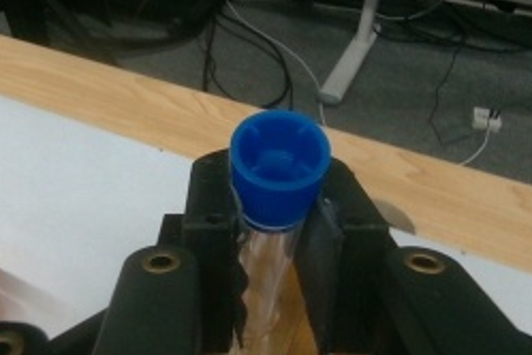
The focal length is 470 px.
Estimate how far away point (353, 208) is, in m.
0.08
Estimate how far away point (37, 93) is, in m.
0.41
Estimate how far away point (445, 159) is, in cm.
124.0
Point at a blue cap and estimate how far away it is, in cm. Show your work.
Position in the image: (298, 140)
Edges: (280, 112), (280, 227)
Apparent size = 227 - 112 = 115 px
Actual size ≈ 2.1 cm
Distance = focal length * actual size / apparent size = 470 * 2.1 / 115 = 8.6 cm
